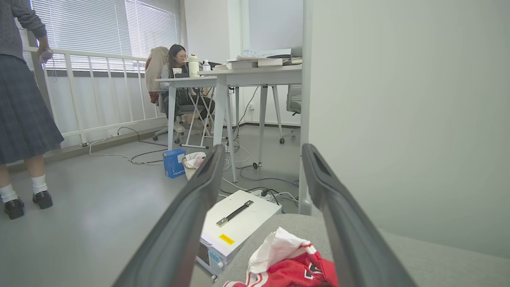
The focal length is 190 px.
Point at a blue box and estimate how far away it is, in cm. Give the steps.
Pixel: (172, 156)
Edges: (174, 149), (174, 177)
Size in pixels = 177 - 149 = 28 px
Physical size ~ 22.5 cm
Depth = focal length * physical size / size in pixels = 190 * 22.5 / 28 = 152.7 cm
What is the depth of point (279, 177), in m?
1.486
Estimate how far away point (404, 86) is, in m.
0.502
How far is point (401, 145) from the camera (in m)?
0.538
